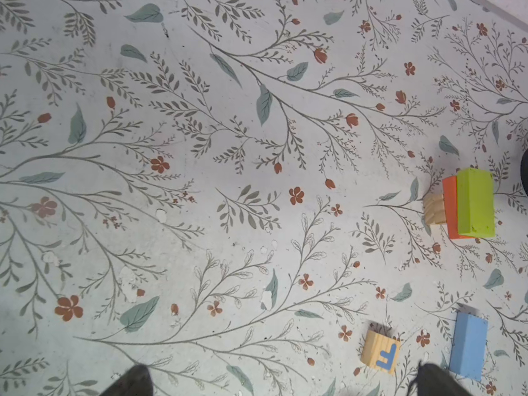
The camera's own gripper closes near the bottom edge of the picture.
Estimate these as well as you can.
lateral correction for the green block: Right.
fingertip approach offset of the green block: 0.193 m.
